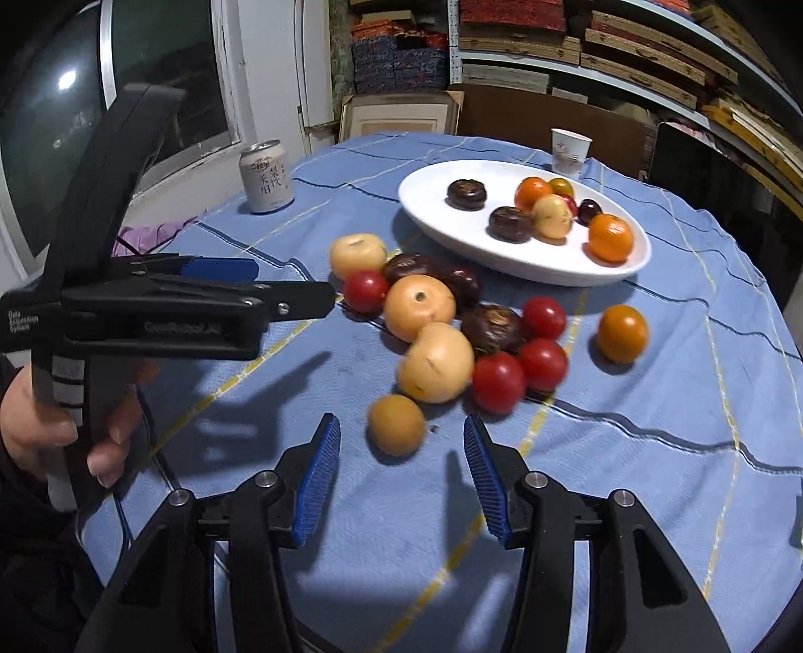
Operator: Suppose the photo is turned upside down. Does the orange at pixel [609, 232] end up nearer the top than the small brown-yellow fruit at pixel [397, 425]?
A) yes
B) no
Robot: B
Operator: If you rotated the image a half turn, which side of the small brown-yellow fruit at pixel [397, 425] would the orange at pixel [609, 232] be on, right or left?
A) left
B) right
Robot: A
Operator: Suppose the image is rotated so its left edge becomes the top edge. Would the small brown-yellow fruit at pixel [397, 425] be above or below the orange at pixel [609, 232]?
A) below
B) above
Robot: B
